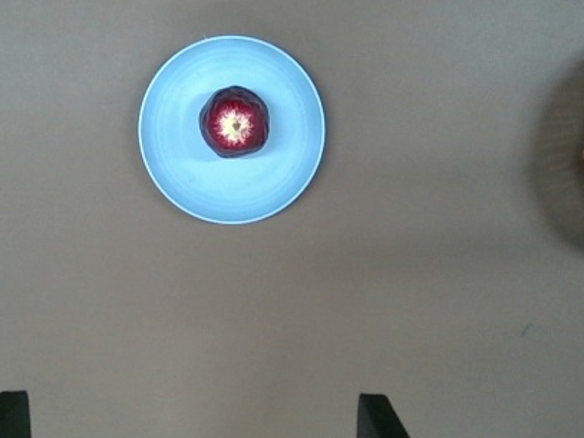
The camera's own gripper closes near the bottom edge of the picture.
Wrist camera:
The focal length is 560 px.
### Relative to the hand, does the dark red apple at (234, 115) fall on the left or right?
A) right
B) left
A)

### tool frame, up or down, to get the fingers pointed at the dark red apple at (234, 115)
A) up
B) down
A)

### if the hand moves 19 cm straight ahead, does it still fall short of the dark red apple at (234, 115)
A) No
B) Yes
B)

